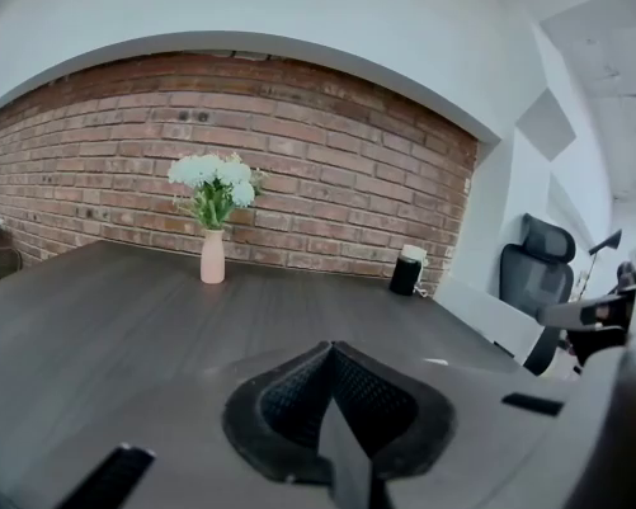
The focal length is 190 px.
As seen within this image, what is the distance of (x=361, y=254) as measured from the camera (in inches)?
26.62

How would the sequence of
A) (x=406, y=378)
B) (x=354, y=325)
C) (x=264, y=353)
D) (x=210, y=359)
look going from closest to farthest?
1. (x=406, y=378)
2. (x=210, y=359)
3. (x=264, y=353)
4. (x=354, y=325)

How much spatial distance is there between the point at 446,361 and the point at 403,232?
1.600ft

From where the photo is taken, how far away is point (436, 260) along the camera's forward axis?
74.4 cm

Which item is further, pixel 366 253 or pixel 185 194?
pixel 366 253

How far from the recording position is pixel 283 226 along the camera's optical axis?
1.986ft

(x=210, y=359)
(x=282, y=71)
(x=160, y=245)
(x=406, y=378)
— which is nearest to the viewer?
(x=406, y=378)

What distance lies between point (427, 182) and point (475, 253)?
357mm

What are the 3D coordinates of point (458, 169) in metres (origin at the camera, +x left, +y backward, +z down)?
(-0.589, -0.646, -0.355)

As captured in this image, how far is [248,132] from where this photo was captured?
0.508 meters

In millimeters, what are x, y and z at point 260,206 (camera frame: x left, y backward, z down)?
(179, -577, -149)

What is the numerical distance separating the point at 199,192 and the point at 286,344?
0.316 meters

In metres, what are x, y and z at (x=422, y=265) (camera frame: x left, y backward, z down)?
(-0.321, -0.547, 0.038)

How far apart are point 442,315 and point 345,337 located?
1.077 feet

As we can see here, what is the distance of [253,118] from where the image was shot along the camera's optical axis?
497 millimetres

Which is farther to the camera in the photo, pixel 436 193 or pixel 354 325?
pixel 436 193

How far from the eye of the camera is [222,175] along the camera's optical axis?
1.019 feet

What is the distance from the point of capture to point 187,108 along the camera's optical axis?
1.476ft

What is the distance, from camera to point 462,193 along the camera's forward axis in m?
0.680

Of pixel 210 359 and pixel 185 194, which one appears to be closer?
pixel 210 359

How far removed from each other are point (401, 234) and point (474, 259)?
339mm

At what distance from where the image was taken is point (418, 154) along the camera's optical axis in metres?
0.605

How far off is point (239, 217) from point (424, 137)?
28.50 inches
